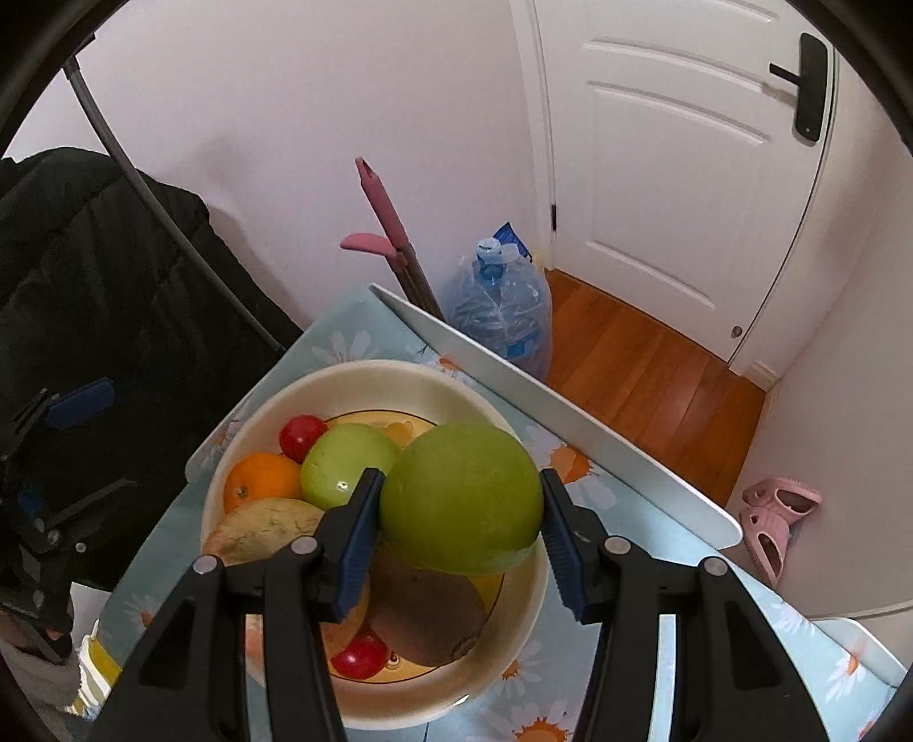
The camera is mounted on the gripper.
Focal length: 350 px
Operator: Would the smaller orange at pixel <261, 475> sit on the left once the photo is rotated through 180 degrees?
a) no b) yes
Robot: a
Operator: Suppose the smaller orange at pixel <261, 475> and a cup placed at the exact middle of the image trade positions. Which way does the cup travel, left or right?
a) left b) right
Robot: a
